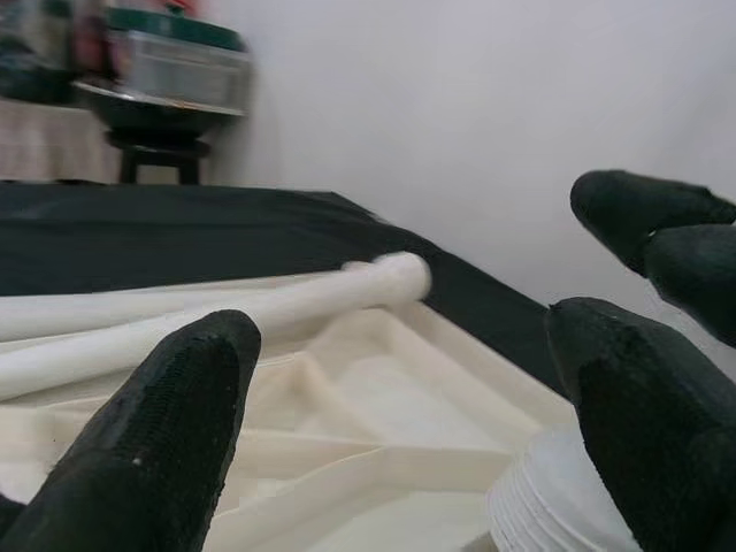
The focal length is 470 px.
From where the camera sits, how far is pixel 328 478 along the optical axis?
0.256 meters

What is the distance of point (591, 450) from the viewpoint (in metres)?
0.080

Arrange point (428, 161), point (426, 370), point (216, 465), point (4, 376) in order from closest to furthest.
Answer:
point (216, 465) < point (4, 376) < point (426, 370) < point (428, 161)

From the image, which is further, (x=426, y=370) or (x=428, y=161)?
(x=428, y=161)

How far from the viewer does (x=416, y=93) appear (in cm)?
79.2

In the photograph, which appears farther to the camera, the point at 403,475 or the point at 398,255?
the point at 398,255

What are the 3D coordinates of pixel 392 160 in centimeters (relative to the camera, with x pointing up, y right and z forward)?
(20.7, 3.1, 84.5)

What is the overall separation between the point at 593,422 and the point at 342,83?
3.094 feet

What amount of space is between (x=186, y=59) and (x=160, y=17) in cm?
9.7

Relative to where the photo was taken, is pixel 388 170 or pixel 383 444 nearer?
pixel 383 444

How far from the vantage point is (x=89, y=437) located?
6.2 centimetres

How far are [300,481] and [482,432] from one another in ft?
0.473

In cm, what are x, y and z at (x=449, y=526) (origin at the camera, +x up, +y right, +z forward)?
(-13.7, 4.0, 25.6)

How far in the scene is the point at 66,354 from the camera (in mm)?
284

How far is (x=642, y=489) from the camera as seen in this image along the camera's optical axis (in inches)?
2.75

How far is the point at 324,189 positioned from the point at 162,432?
0.958 meters

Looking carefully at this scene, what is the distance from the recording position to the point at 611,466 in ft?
0.250

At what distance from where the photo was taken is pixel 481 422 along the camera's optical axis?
1.129 ft

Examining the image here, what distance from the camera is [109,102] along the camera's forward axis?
107.6 centimetres

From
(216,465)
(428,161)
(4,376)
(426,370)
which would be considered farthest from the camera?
(428,161)

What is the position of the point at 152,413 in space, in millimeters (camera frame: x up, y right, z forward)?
(-19, -31, 64)

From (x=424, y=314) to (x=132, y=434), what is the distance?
38.9 cm

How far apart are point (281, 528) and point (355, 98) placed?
0.810m
